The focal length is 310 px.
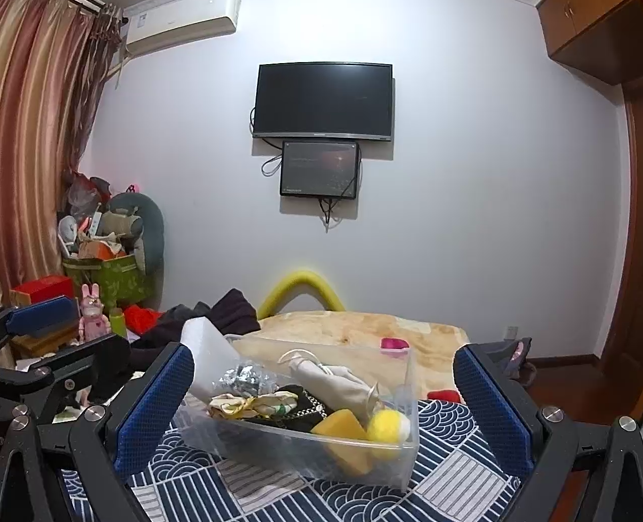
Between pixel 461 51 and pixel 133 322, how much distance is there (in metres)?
2.133

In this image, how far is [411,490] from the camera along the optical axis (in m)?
0.232

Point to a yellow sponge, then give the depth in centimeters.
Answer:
(343, 426), 25.8 centimeters

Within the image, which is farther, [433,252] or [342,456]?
[433,252]

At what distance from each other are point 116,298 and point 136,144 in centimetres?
101.0

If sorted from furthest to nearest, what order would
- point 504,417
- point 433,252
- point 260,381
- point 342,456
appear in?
point 433,252 → point 260,381 → point 342,456 → point 504,417

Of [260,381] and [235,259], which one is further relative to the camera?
[235,259]

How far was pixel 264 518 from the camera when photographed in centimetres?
20.9

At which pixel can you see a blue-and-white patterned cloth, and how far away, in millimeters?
(239,517), 209 millimeters

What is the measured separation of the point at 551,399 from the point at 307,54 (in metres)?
2.399

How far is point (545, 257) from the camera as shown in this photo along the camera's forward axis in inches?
58.87

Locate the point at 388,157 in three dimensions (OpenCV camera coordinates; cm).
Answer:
(34.4, -53.6, 153.0)

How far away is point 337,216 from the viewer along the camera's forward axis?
1620mm

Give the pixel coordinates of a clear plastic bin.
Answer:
(279,452)

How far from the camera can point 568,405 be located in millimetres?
1216

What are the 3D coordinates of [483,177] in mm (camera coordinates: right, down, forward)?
(869, -449, 1476)

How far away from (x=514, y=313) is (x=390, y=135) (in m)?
1.242

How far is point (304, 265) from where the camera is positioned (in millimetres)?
1690

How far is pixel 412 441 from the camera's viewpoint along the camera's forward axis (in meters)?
0.219

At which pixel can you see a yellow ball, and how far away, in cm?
(388,424), 24.2 cm

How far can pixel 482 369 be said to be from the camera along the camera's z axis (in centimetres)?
9.4
